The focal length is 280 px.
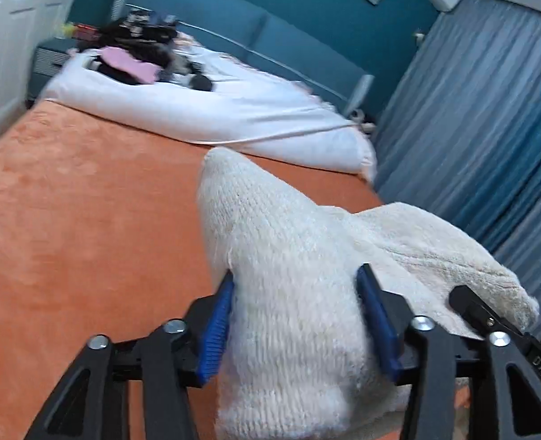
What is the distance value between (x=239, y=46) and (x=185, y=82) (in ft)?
2.578

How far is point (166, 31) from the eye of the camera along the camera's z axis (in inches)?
39.18

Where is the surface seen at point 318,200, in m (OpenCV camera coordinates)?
(0.194, -0.078, 1.089)

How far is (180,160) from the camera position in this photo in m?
0.844

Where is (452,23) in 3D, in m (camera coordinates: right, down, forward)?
(1.509, -1.653, 1.491)

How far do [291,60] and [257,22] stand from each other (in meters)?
0.363

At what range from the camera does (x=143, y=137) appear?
837mm

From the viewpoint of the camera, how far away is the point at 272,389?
8.2 cm

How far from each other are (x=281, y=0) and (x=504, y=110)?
1.649m

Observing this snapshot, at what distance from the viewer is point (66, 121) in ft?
2.214

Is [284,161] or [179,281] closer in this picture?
[179,281]

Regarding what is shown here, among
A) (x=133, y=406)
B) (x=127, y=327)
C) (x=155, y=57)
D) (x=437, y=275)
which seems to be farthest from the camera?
(x=155, y=57)

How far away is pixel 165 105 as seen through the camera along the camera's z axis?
34.48 inches

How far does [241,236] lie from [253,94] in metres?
1.148

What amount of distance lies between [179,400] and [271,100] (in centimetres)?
128.5

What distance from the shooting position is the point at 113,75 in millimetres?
787

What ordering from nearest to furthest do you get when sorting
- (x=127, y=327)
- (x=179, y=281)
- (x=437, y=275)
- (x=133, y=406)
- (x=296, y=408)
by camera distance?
(x=296, y=408), (x=437, y=275), (x=133, y=406), (x=127, y=327), (x=179, y=281)

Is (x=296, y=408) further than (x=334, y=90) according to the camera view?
No

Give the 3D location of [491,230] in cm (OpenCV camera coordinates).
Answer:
(135.4, 9.4, 129.5)

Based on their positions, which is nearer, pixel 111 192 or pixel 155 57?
pixel 111 192

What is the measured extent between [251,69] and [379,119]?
4.142ft

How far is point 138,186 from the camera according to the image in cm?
65.5

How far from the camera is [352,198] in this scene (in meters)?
1.286
